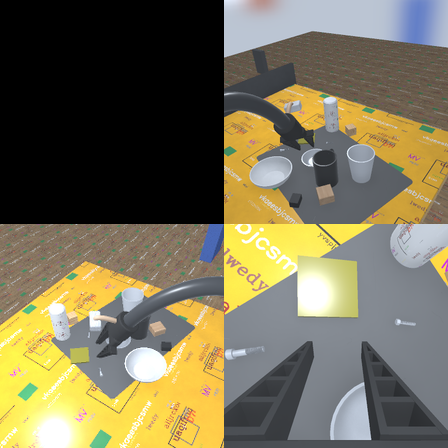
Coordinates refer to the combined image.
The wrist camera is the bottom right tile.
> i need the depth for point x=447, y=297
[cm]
approx. 18.6cm
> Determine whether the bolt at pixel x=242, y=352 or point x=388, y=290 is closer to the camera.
the bolt at pixel x=242, y=352
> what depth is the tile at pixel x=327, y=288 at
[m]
approx. 0.160m
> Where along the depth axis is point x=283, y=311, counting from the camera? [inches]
approx. 6.2in
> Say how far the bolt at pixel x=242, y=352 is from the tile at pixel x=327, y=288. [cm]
approx. 9.8cm
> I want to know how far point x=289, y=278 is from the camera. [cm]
approx. 16.1cm
